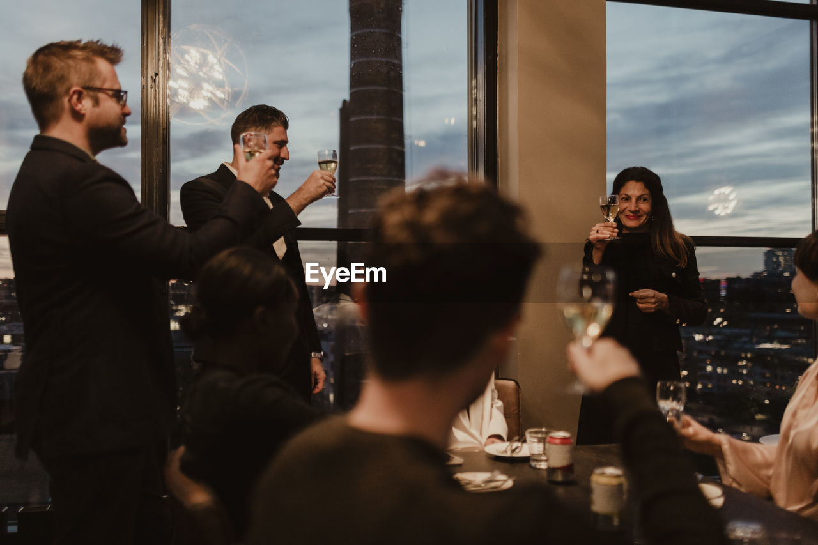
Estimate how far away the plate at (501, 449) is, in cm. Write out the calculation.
Endpoints: (483, 450), (529, 450)
Physical span ≈ 12.2 cm
Apparent span = 529 - 483 = 46 px
Focal length ≈ 640 px
Distance = focal length · physical span / apparent span = 640 · 12.2 / 46 = 169.7 cm
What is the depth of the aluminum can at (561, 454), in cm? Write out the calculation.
Endpoints: (559, 430), (559, 483)
Physical span ≈ 12.3 cm
Apparent span = 483 - 430 = 53 px
Distance = focal length · physical span / apparent span = 640 · 12.3 / 53 = 148.5 cm
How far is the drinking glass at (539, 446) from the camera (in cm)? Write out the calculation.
Endpoints: (538, 428), (533, 468)
Physical span ≈ 10.3 cm
Apparent span = √((538 - 533)² + (468 - 428)²) = 40 px
Distance = focal length · physical span / apparent span = 640 · 10.3 / 40 = 164.8 cm
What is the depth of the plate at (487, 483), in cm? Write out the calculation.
Endpoints: (458, 481), (513, 480)
Physical span ≈ 12.2 cm
Apparent span = √((513 - 458)² + (481 - 480)²) = 55 px
Distance = focal length · physical span / apparent span = 640 · 12.2 / 55 = 142.0 cm
